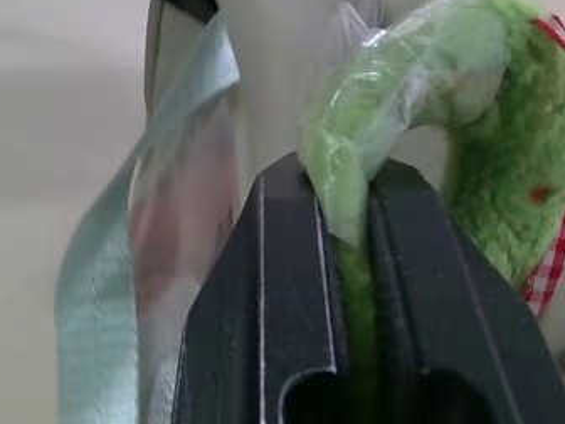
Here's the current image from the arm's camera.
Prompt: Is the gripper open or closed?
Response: The gripper is closed on part of the item between its fingers.

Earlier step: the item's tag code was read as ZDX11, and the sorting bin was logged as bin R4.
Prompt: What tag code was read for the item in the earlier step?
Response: The tag code was ZDX11.

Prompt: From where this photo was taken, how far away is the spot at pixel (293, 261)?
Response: 65 millimetres

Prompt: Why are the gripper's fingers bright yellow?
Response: They aren't; they're black.

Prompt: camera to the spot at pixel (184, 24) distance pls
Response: 176 millimetres

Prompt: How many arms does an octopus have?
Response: An octopus has eight arms.

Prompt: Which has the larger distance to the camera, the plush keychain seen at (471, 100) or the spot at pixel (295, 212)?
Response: the plush keychain seen at (471, 100)

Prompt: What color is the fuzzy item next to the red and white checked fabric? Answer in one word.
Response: Green

